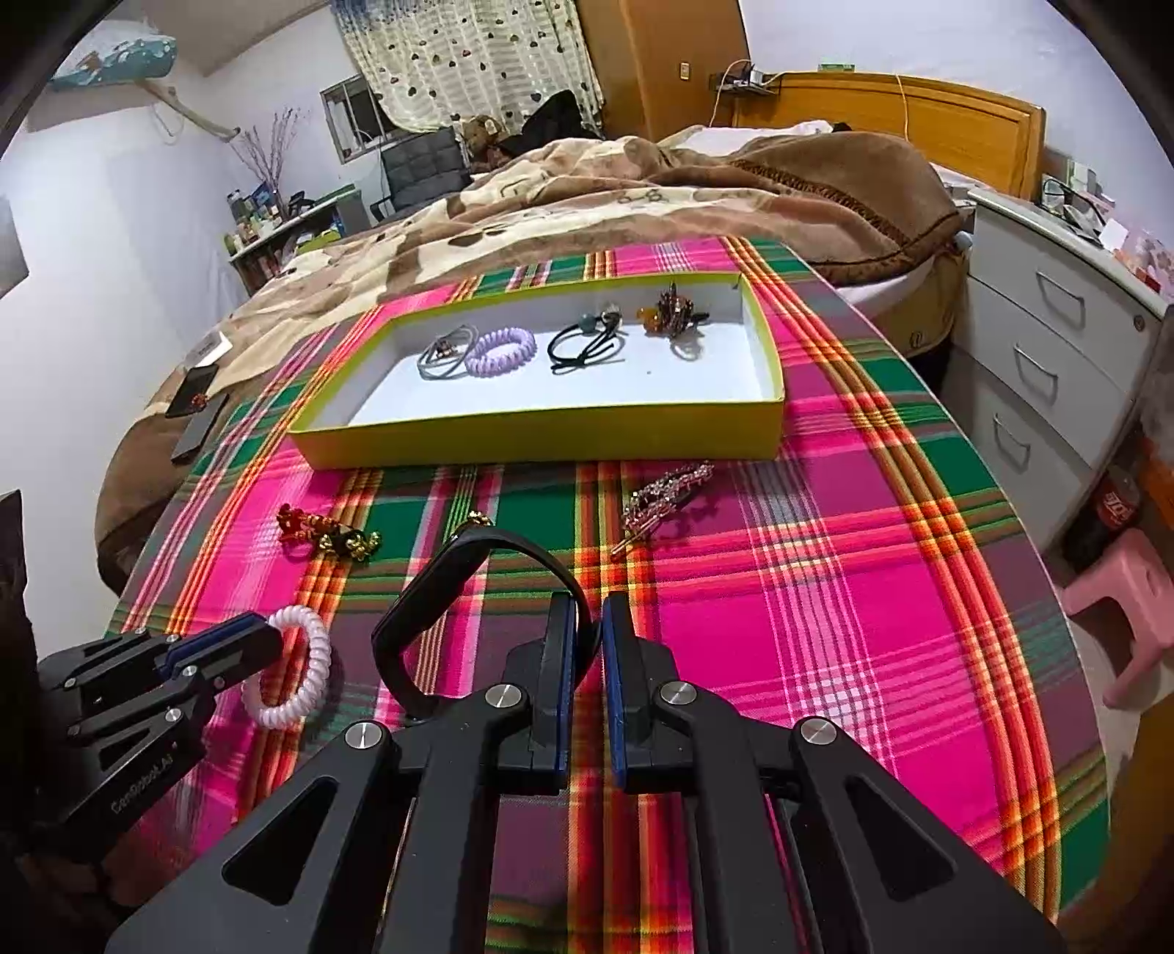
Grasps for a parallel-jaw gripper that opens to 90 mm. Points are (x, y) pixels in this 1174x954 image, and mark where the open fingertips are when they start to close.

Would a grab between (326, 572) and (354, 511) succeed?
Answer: Yes

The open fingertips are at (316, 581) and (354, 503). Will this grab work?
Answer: Yes

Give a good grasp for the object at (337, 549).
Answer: [[304, 571], [341, 507]]

